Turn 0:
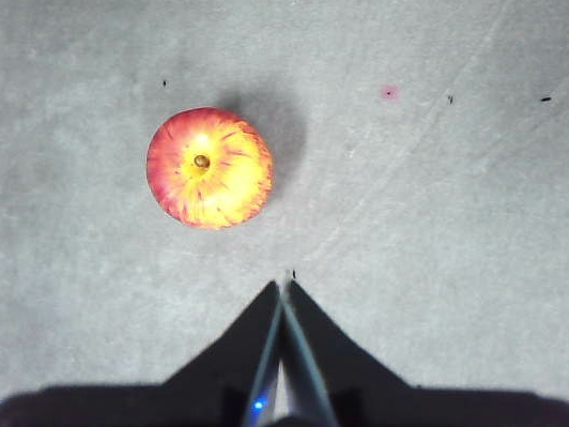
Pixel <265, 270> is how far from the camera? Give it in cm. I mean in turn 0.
around 33.7 cm
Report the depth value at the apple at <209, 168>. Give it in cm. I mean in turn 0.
around 28.1 cm
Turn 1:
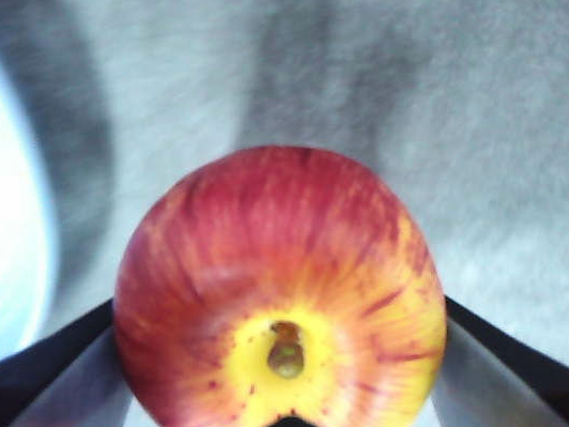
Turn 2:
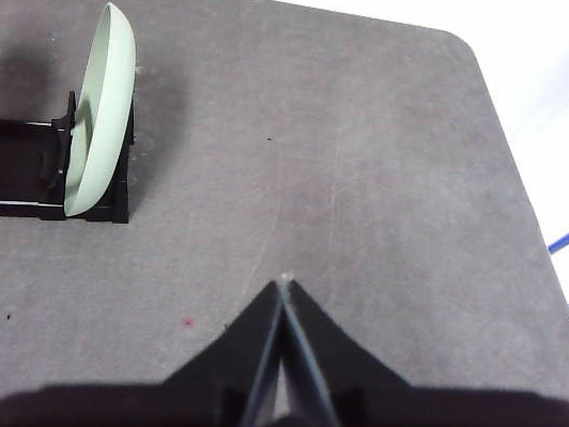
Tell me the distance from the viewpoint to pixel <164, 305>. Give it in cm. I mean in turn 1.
around 8.4 cm
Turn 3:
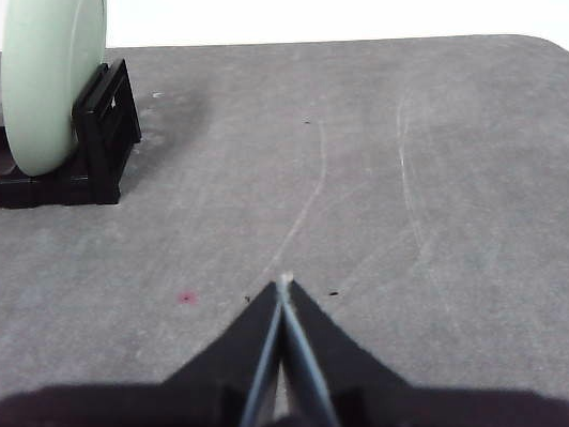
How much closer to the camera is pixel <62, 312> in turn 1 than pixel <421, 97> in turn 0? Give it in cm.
11.4 cm
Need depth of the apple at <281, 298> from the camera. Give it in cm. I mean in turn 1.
around 8.1 cm
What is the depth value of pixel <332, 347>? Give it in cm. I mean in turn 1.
around 8.5 cm
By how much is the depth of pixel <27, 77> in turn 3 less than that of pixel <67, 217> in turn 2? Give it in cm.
21.5 cm
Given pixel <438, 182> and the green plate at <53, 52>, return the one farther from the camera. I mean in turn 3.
pixel <438, 182>
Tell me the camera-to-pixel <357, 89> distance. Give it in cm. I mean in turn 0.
around 31.9 cm
